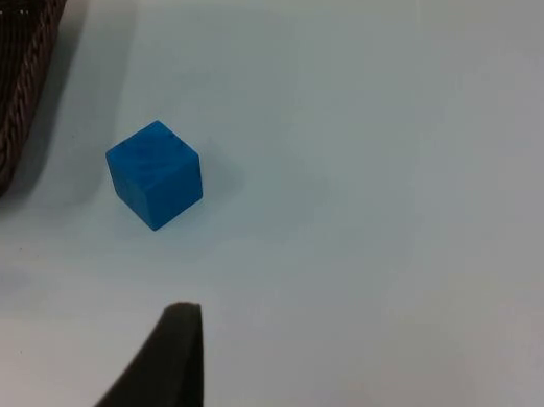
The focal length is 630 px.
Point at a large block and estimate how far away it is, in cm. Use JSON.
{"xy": [154, 173], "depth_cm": 43.9}
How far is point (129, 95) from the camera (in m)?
0.561
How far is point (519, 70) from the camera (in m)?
0.572
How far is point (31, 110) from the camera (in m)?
0.477
